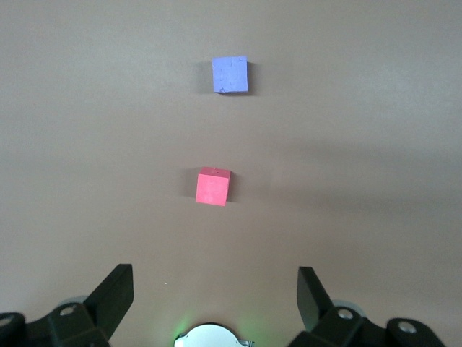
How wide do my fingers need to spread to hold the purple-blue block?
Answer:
0.060m.
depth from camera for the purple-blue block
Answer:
0.493m.
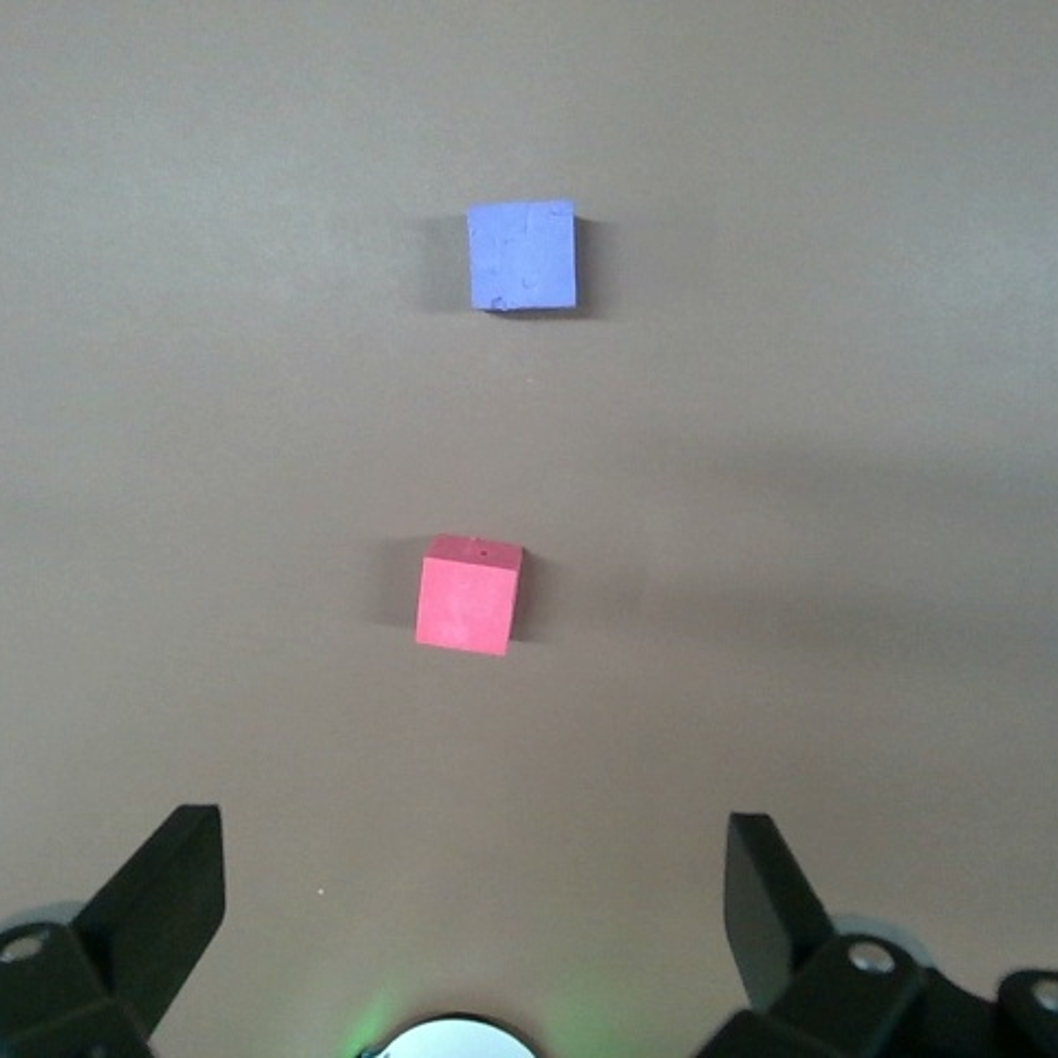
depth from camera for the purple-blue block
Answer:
0.494m.
